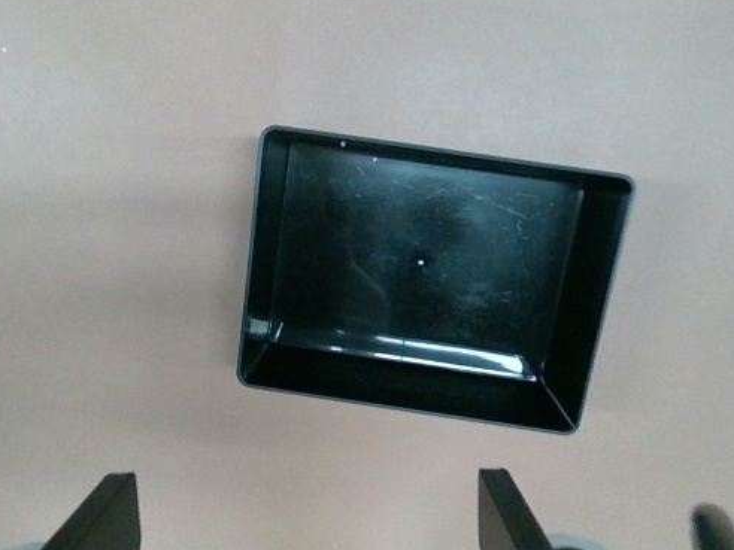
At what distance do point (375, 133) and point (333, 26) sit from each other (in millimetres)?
112

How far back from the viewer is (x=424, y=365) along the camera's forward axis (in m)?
0.635

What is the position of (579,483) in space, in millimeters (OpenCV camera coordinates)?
(241, 237, 663)

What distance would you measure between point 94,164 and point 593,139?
1.694 feet

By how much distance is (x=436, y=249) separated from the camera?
612mm

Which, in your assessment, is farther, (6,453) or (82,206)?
(6,453)

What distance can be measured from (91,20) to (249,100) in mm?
179

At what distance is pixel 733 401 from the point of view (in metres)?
0.634

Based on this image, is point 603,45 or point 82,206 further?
point 82,206

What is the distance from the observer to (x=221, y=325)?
2.098 ft

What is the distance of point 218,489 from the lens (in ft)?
2.239

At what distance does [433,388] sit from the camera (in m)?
0.593

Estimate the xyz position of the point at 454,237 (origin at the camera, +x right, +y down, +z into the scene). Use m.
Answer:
(0.091, -0.039, 0.608)

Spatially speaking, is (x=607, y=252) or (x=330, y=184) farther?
(x=330, y=184)

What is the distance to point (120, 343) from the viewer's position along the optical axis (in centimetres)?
64.7

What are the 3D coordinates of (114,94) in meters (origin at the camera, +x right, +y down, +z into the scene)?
(-0.262, -0.187, 0.585)

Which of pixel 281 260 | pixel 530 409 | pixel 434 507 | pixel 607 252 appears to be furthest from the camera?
pixel 434 507

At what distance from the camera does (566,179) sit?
0.582 meters

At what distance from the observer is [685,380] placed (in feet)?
2.073

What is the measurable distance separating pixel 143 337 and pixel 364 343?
0.820 feet

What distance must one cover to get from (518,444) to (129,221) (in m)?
0.498

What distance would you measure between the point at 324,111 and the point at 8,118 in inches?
13.31

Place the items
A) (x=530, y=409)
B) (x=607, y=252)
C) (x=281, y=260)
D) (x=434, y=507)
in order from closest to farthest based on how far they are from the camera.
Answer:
(x=607, y=252)
(x=530, y=409)
(x=281, y=260)
(x=434, y=507)
